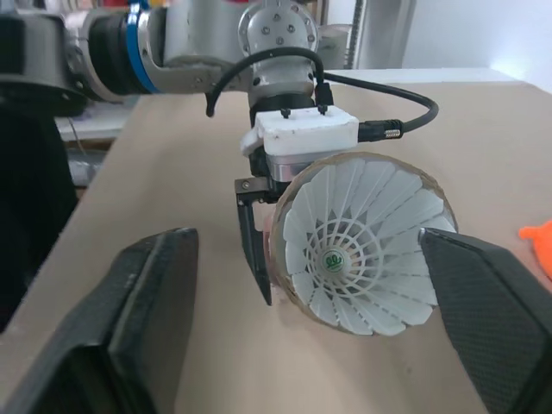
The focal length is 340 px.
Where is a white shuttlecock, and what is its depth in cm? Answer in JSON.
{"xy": [368, 295], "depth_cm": 15.4}
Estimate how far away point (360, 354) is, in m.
0.223
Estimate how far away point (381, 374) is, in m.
0.212
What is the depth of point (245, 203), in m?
0.220
